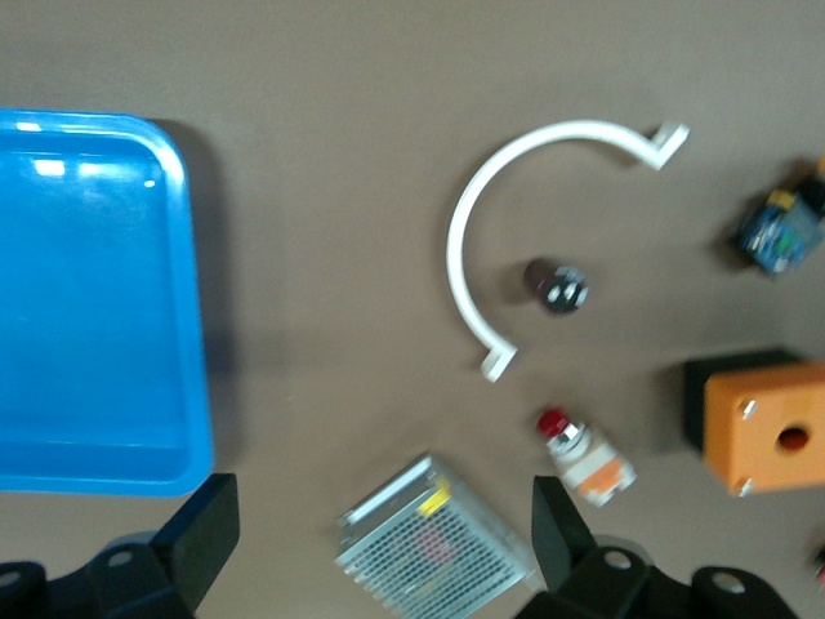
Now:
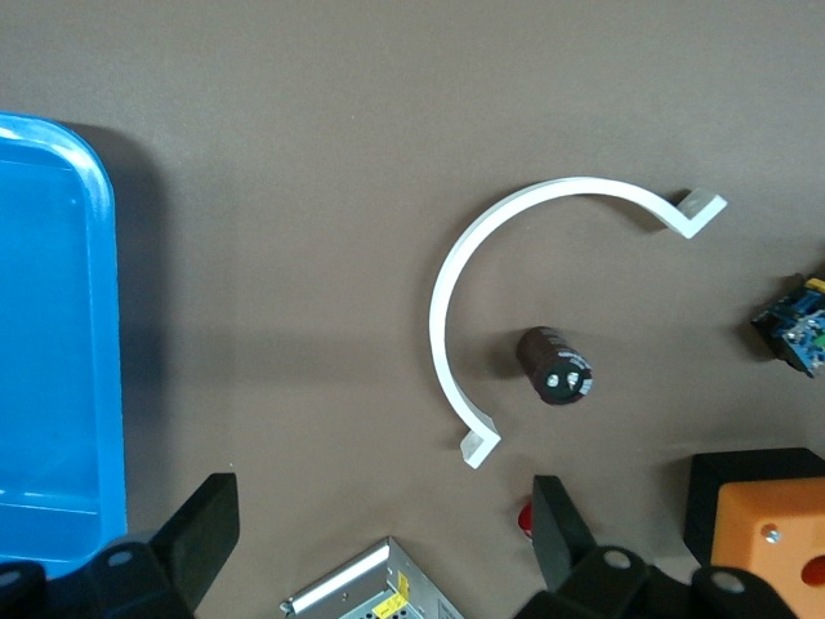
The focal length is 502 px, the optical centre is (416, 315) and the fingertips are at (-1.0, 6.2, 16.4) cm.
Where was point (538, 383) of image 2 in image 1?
[543, 304]
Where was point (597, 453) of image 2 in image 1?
[601, 363]
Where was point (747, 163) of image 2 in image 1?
[706, 99]
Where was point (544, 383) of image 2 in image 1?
[546, 301]
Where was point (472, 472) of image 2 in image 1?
[494, 387]
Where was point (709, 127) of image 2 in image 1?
[672, 71]
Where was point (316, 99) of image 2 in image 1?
[339, 80]
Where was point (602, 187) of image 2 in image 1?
[583, 131]
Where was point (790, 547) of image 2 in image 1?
[765, 420]
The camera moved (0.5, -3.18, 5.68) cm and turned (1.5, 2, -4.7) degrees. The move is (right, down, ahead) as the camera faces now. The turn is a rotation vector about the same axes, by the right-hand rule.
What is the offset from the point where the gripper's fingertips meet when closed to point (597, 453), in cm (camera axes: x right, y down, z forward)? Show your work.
Same point in image 1: (601, 363)
Lens distortion: small
Corrected for the turn = (601, 363) rotated by (-1.5, -2, 4.7) degrees = (577, 390)
Parallax in y = 390 - 453 = -63 px
Pixels from centre = 390 - 315 = 75 px
Depth = (focal length * move down - pixels from centre * move ahead) / parallax = (502 * (-3.18) - 75 * 5.68) / (-63) = (-1596.36 - 426) / (-63) = -2022.36 / (-63) = 32.1 cm
Right of the camera = (x - centre x) * depth / focal length = (597 - 416) * 32.1 / 502 = 11.6 cm
Down from the camera = (y - centre y) * depth / focal length = (453 - 315) * 32.1 / 502 = 8.8 cm
From the fingertips = (right, down, depth) - fingertips = (11.6, 8.8, 32.1) - (-1.0, 6.2, 16.4) = (12.6, 2.6, 15.7) cm
If I closed now, would that point be between the fingertips? no
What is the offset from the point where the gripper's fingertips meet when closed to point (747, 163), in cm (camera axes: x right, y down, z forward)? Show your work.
Same point in image 1: (706, 99)
Lens distortion: small
Corrected for the turn = (706, 99) rotated by (-1.5, -2, 4.7) degrees = (696, 141)
Parallax in x = 696 - 747 = -51 px
Pixels from centre = 696 - 416 = 280 px
Depth = (focal length * move right - pixels from centre * move ahead) / parallax = (502 * 0.5 - 280 * 5.68) / (-51) = (251 - 1590.4) / (-51) = -1339.4 / (-51) = 26.3 cm
Right of the camera ~ 17.5 cm
Down from the camera ~ -8.1 cm
From the fingertips = (right, down, depth) - fingertips = (17.5, -8.1, 26.3) - (-1.0, 6.2, 16.4) = (18.5, -14.3, 9.9) cm
If I closed now, would that point be between the fingertips? no
